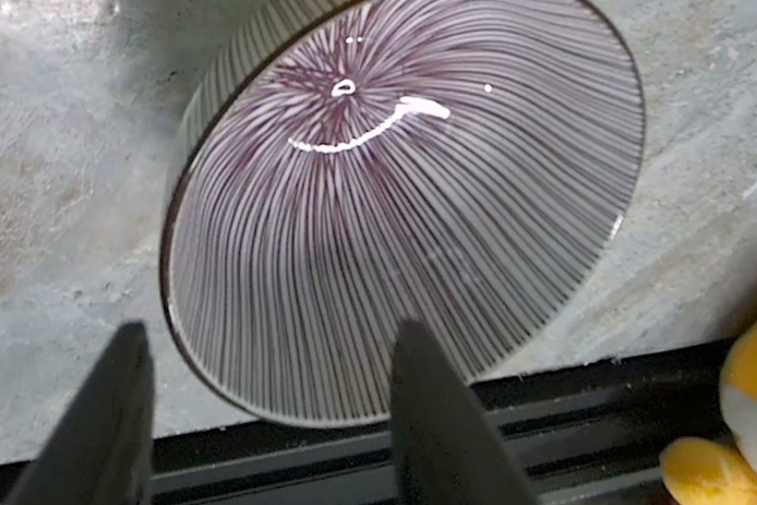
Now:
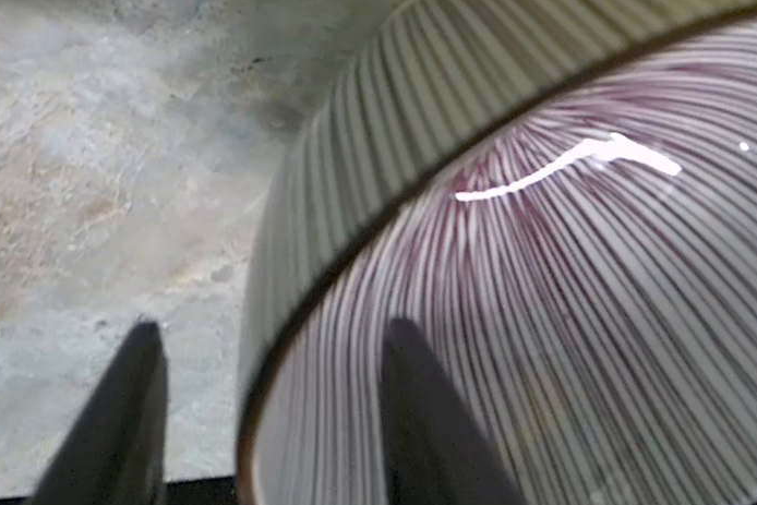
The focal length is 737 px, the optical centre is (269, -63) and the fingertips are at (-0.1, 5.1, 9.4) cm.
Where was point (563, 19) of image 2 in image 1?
[314, 3]
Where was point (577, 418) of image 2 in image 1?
[420, 307]
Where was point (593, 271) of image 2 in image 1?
[423, 198]
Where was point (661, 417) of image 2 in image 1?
[475, 295]
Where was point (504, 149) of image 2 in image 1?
[344, 114]
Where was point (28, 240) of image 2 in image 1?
[20, 225]
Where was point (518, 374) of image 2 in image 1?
[379, 283]
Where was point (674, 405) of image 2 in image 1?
[482, 285]
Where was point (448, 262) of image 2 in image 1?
[323, 206]
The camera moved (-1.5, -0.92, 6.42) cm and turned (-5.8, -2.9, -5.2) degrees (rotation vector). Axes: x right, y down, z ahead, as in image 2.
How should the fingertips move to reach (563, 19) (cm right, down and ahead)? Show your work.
In image 1: (314, 3)
Lens distortion: small
With the camera's turn undone = (314, 3) rotated by (5.8, 2.9, 5.2) degrees = (349, -66)
Disparity in x = 349 − 563 = -214 px
Pixels from centre = 349 − 269 = 80 px
Depth = (focal length × move right − pixels from centre × move ahead) / disparity = (737 × (-1.5) − 80 × 6.42) / (-214) = (-1105.5 − 513.6) / (-214) = -1619.1 / (-214) = 7.6 cm
Right of the camera = (x − centre x) × depth / focal length = (563 − 269) × 7.6 / 737 = 3.0 cm
Down from the camera = (y − centre y) × depth / focal length = (19 − (-63)) × 7.6 / 737 = 0.8 cm
From the fingertips = (right, down, depth) − fingertips = (3.0, 0.8, 7.6) − (-0.1, 5.1, 9.4) = (3.1, -4.3, -1.8) cm
If I closed now, would that point be between the fingertips? no
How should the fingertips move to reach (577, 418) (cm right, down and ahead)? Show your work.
In image 1: (420, 307)
Lens distortion: small
With the camera's turn undone = (420, 307) rotated by (5.8, 2.9, 5.2) degrees = (422, 234)
Disparity in y = 234 − 418 = -184 px
Pixels from centre = 234 − (-63) = 297 px
Depth = (focal length × move down − pixels from centre × move ahead) / disparity = (737 × (-0.92) − 297 × 6.42) / (-184) = (-678.04 − 1906.74) / (-184) = -2584.78 / (-184) = 14.0 cm
Right of the camera ≈ 5.9 cm
Down from the camera ≈ 8.5 cm
From the fingertips = (right, down, depth) − fingertips = (5.9, 8.5, 14.0) − (-0.1, 5.1, 9.4) = (6.0, 3.4, 4.6) cm
If I closed now, would that point be between the fingertips? no
